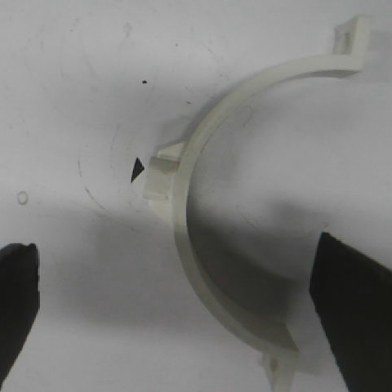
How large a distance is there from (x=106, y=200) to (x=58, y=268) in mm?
37

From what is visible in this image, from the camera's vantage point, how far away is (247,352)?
0.185 metres

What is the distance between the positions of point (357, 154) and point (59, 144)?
0.128 metres

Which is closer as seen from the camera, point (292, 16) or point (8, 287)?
point (8, 287)

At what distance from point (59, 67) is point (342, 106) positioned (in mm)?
121

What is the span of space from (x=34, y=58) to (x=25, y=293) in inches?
4.34

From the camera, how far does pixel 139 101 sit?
0.169 m

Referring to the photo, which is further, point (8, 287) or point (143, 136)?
point (143, 136)

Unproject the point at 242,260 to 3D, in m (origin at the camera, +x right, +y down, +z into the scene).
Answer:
(0.020, 0.029, 0.180)

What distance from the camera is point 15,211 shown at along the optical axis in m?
0.173

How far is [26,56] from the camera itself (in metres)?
0.165

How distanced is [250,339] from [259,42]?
12.3 cm

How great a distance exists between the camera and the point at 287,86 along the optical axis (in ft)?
0.559

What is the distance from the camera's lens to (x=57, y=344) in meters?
0.182

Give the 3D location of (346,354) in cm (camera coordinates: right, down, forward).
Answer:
(3.3, 3.5, 9.3)

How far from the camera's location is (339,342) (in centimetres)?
9.7

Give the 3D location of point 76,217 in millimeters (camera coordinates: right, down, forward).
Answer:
(-53, 10, 174)

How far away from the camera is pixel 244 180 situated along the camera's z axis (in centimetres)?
17.5

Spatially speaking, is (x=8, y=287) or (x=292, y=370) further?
(x=292, y=370)

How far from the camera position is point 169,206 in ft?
0.573

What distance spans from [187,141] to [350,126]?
0.070 meters
